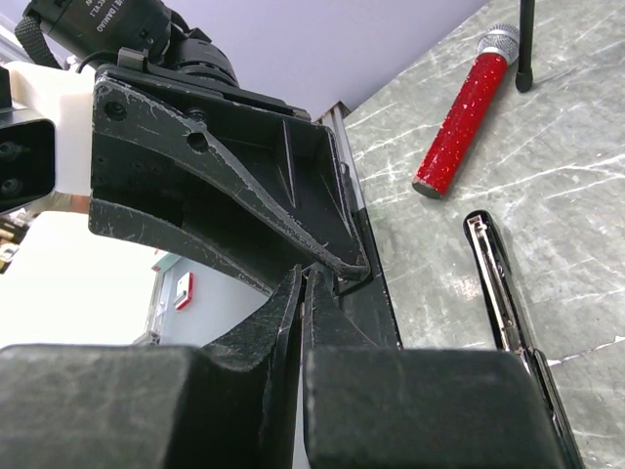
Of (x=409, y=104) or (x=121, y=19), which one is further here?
(x=409, y=104)

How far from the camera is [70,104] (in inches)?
6.45

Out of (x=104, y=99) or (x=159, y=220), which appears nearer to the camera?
(x=104, y=99)

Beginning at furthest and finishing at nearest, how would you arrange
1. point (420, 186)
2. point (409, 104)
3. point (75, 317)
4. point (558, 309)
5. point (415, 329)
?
point (75, 317) > point (409, 104) > point (420, 186) > point (415, 329) > point (558, 309)

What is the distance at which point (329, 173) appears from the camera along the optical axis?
17.8 centimetres

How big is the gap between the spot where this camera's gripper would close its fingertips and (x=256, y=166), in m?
0.055

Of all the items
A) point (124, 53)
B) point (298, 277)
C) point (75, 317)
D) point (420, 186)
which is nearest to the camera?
point (298, 277)

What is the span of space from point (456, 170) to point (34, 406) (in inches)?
18.41

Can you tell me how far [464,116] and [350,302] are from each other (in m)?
0.259

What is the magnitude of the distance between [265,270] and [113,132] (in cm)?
8.3

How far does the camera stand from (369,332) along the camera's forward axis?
429 mm

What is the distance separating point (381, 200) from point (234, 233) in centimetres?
37.0

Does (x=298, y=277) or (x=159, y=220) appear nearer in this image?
(x=298, y=277)

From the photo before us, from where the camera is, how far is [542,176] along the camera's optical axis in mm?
380

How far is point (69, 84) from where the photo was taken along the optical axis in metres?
0.165

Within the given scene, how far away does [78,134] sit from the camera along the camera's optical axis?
0.171 meters

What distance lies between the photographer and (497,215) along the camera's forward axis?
0.394 m

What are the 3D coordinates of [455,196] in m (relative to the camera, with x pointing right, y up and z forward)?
(0.156, 0.041, 0.442)

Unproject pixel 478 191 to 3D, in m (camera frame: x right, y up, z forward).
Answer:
(0.175, 0.046, 0.424)

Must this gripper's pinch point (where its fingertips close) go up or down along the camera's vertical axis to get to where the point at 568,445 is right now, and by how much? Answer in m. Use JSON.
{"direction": "down", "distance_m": 0.129}

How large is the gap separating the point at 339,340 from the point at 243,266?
9.2 cm

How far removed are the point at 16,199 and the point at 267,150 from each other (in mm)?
115

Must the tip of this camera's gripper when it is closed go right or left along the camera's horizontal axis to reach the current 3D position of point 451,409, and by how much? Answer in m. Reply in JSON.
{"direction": "right", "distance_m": 0.016}

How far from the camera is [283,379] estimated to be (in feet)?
0.242

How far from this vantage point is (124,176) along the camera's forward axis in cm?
17.5

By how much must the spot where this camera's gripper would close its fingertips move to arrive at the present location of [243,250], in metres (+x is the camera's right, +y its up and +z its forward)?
(-0.028, 0.010, 0.022)

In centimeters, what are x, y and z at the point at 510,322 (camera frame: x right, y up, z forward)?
(15.5, -7.4, 31.1)
